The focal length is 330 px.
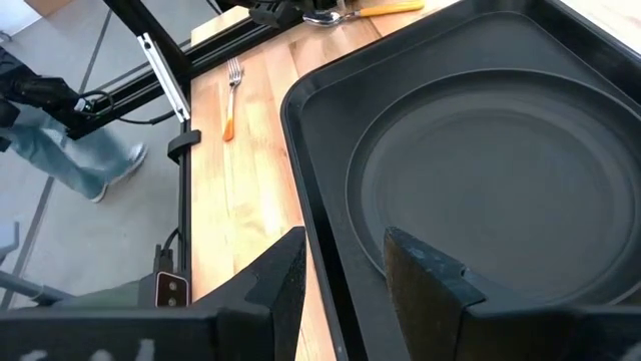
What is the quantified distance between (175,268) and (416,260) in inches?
14.99

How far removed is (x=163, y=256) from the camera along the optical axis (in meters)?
0.371

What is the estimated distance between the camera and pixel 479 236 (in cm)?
28.7

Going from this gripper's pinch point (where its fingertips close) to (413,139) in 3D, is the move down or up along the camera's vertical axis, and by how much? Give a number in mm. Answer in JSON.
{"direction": "up", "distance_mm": 66}

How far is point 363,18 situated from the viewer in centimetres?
52.3

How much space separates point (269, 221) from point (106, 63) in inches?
134.28

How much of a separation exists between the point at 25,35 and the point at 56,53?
4.430ft

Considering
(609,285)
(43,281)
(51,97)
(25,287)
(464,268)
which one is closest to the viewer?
(464,268)

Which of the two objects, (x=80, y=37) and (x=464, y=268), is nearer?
(x=464, y=268)

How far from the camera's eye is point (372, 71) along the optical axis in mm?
448

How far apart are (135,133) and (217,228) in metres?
2.131

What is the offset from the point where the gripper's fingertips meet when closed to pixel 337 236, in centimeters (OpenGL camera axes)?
(0.9, -3.7, -23.0)

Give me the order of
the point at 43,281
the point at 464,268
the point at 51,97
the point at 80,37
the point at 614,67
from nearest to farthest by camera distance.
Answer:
the point at 464,268 < the point at 614,67 < the point at 51,97 < the point at 43,281 < the point at 80,37

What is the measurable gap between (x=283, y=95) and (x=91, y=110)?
0.434 m

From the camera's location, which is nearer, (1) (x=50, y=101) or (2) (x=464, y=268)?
(2) (x=464, y=268)

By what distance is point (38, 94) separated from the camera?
0.581 meters

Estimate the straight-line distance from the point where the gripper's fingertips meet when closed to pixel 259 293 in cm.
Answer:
5.2

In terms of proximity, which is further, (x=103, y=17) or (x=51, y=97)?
(x=103, y=17)

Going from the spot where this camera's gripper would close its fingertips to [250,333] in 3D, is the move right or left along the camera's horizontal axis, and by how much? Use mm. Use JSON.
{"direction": "left", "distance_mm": 20}

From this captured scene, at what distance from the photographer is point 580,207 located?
10.52 inches

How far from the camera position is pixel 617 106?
0.272 metres

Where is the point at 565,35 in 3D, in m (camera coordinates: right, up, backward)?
(0.276, 0.164, -0.360)

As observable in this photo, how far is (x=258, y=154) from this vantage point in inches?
17.69

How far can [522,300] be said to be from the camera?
0.062 meters

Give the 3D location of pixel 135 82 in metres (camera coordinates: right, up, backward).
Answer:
(-0.369, 0.202, -0.652)

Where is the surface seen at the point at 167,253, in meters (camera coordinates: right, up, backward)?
(-0.177, -0.082, -0.379)

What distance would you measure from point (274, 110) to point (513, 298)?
17.88 inches
